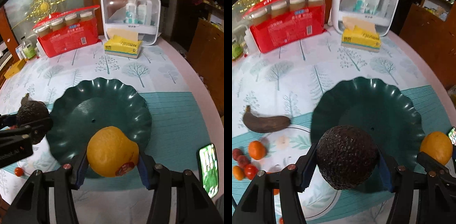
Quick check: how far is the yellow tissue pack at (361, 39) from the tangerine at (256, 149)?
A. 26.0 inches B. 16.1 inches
B
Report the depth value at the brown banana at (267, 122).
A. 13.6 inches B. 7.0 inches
B
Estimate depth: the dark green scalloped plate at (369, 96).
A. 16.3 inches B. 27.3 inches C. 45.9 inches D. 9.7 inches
D
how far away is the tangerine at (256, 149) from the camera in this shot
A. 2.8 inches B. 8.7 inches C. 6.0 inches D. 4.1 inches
C
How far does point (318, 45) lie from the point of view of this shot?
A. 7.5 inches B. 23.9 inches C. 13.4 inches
C
